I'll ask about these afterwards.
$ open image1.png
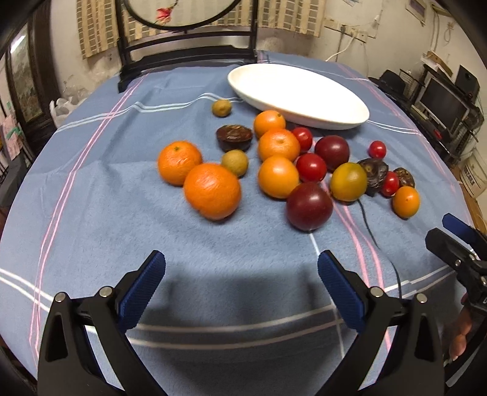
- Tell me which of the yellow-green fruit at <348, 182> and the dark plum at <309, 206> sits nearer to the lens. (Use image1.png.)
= dark plum
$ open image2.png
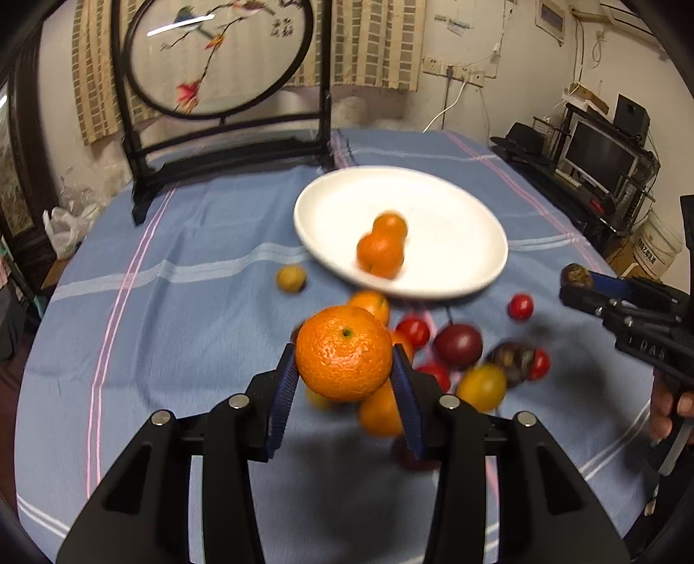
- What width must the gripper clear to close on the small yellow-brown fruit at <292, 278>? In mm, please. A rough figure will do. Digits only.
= 30
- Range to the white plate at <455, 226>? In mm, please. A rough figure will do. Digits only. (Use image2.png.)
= 331
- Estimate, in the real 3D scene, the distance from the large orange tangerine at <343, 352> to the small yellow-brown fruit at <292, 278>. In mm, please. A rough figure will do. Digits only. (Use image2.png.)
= 149
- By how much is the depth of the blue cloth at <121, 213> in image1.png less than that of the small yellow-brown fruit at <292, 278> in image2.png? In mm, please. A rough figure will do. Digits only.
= 89
